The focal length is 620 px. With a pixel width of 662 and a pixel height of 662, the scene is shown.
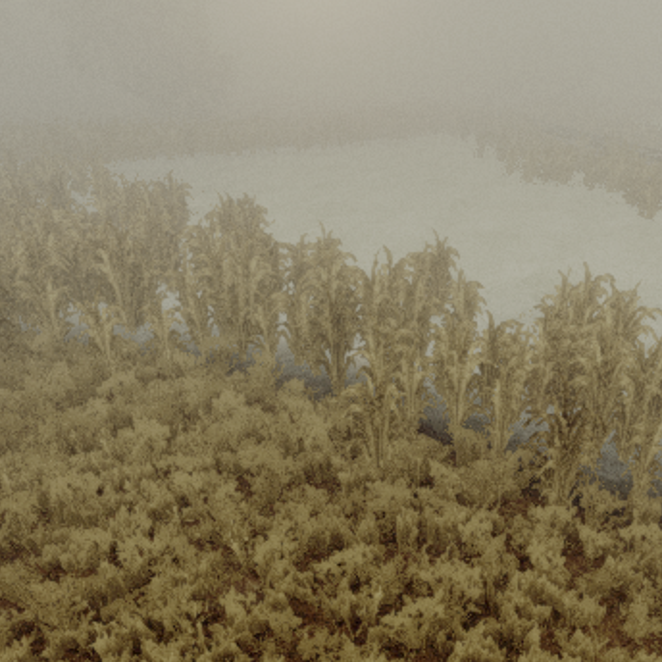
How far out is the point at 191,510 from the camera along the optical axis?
24.6ft

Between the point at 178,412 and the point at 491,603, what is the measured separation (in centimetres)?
535

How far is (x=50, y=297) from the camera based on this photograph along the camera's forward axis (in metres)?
12.4

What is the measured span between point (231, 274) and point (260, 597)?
7.30 meters

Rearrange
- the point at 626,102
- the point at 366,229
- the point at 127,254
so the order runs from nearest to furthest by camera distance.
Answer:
the point at 127,254 → the point at 366,229 → the point at 626,102

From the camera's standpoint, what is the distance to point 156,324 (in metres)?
11.3

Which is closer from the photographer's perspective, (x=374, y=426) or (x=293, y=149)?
(x=374, y=426)

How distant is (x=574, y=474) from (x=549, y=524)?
642 millimetres

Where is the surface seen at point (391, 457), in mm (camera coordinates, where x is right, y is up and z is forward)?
(799, -1637, 7733)

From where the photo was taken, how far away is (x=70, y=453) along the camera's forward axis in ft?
29.3

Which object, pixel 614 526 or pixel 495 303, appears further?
pixel 495 303

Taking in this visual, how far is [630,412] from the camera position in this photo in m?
7.73

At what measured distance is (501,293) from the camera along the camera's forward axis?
15393 millimetres

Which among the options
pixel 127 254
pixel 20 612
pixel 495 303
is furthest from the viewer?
pixel 495 303

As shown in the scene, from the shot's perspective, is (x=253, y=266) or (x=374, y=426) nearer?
(x=374, y=426)

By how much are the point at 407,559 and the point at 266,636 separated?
1.74 metres

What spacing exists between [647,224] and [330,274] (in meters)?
15.2

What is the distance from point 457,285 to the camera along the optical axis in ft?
40.0

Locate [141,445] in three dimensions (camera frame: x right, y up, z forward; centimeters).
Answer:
(-241, -154, 826)

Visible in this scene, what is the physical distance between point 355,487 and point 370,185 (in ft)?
79.8
